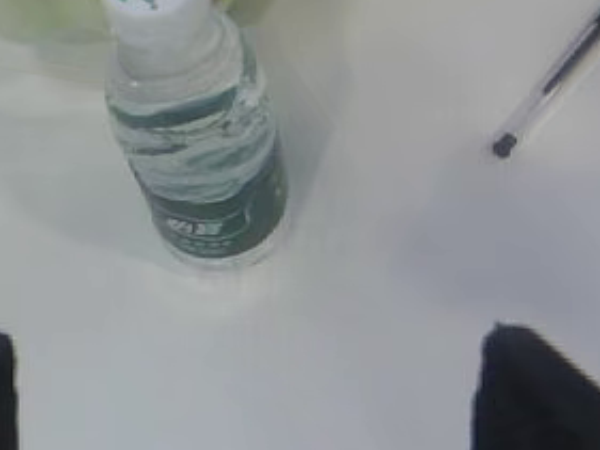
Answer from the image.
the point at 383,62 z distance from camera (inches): 19.7
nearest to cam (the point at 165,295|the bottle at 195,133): bottle at 195,133
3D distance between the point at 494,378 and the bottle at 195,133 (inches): 9.8
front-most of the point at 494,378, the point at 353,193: point at 494,378
